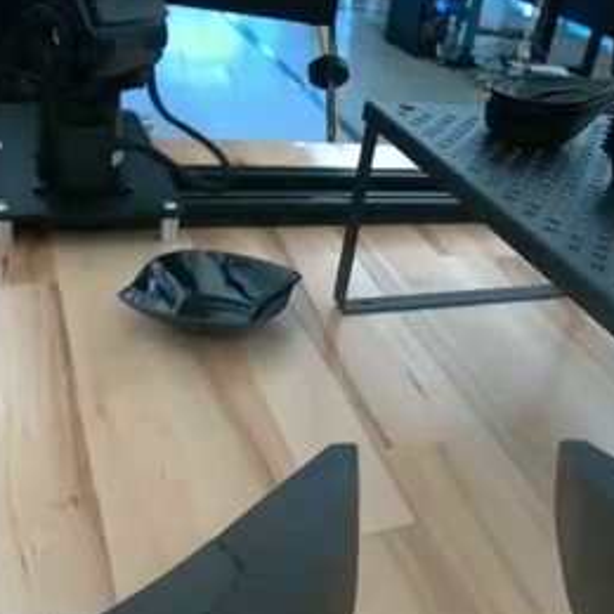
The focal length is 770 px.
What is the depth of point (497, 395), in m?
0.459
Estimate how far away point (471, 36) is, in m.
4.601
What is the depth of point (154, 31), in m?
0.475
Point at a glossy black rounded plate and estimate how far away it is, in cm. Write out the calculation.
Location: (213, 291)
Opposite edges: (121, 291), (291, 291)
Size in pixels = 291 - 121 = 170 px
True size: about 9.7 cm
Depth = focal length * true size / size in pixels = 770 * 9.7 / 170 = 43.9 cm
